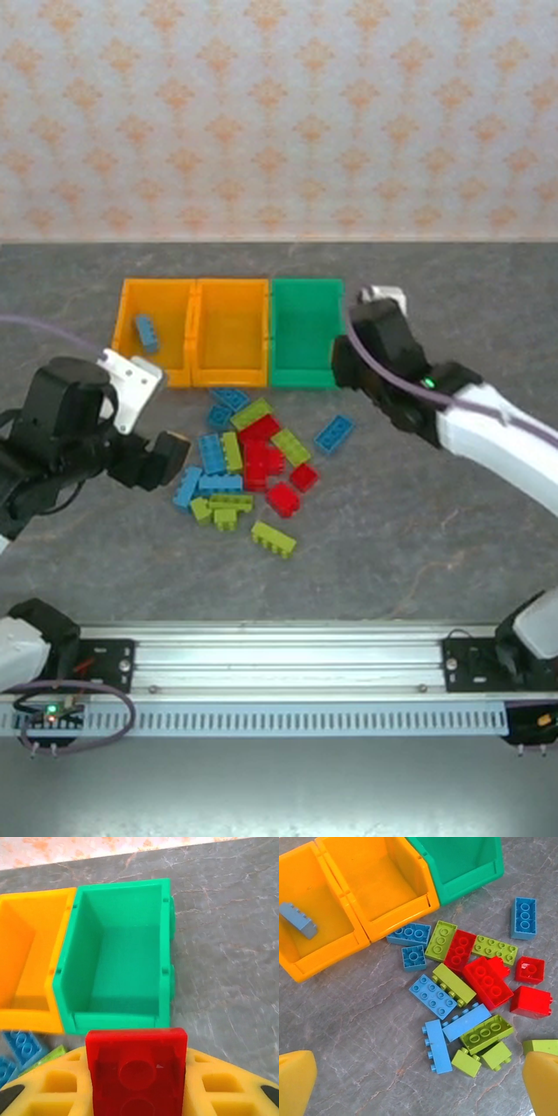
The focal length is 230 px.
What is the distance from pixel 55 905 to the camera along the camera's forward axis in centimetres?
31.4

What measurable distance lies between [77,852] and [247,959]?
389mm

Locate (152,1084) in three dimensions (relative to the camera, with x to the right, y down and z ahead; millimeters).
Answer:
(4, 33, 69)

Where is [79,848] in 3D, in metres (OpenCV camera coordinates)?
(-0.119, -0.255, 0.450)

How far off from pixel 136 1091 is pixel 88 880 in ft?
1.35

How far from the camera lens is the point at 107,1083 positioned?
6.4cm

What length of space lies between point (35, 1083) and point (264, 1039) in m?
0.25

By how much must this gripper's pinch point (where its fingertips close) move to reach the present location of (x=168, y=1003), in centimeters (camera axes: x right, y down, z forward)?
(2.7, -0.9, 12.6)

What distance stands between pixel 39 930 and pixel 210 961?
0.890 feet

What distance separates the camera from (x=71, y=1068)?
0.241 ft

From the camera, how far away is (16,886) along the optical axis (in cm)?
44.9

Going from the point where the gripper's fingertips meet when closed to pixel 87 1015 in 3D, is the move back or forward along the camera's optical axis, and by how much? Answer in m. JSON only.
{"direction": "forward", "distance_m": 0.155}

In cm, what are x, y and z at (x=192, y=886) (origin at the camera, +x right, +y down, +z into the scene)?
(8.5, -14.4, 35.8)

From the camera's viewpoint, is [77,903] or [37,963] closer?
[77,903]

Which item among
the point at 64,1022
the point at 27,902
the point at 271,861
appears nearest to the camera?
the point at 64,1022

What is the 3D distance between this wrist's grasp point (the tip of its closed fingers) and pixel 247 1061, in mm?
196

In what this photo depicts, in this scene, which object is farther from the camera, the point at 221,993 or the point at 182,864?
the point at 182,864

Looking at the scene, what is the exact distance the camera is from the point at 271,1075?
0.762 feet

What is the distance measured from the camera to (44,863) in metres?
0.48

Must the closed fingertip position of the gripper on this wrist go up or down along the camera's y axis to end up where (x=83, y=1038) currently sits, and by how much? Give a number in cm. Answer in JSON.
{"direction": "down", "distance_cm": 4.4}

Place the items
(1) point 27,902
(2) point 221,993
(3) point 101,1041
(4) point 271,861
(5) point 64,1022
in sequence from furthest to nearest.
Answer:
(4) point 271,861 → (1) point 27,902 → (2) point 221,993 → (5) point 64,1022 → (3) point 101,1041

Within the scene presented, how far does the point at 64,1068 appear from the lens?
0.238 ft

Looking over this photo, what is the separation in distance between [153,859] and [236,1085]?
0.41m

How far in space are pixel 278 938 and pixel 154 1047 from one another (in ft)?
0.97

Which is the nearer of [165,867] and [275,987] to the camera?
[275,987]

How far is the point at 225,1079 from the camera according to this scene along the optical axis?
2.63 inches

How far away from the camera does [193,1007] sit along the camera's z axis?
0.911 ft
